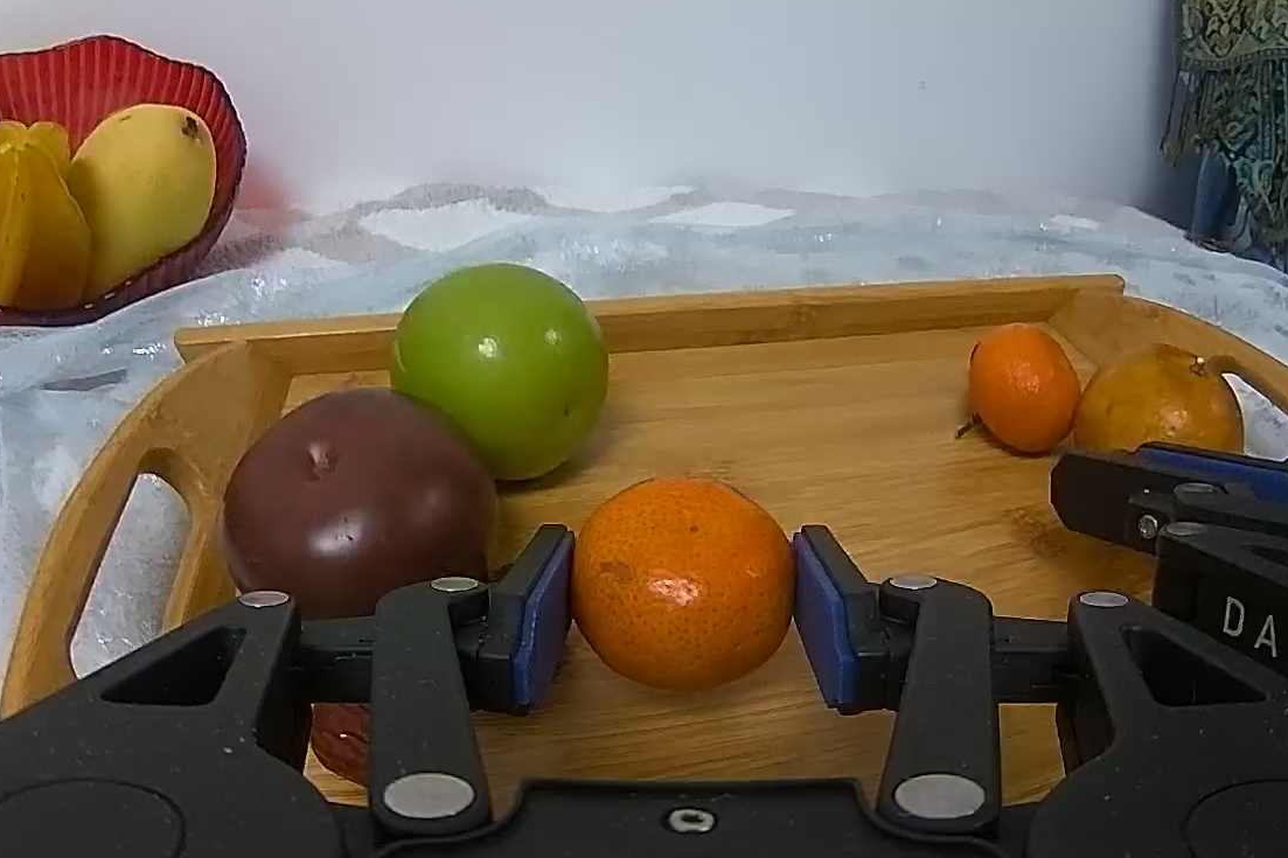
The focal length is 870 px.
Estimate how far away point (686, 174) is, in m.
0.614
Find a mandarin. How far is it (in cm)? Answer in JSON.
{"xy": [683, 585], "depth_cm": 13.5}
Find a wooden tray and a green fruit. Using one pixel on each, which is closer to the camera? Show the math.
Wooden tray: at (810, 314), depth ≈ 32.1 cm
Green fruit: at (500, 365), depth ≈ 21.4 cm
Depths: 21.4 < 32.1
Closer to the camera: green fruit
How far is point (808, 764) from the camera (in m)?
0.163
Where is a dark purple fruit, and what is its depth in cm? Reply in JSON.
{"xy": [356, 509], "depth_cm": 16.7}
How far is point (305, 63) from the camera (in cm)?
51.2
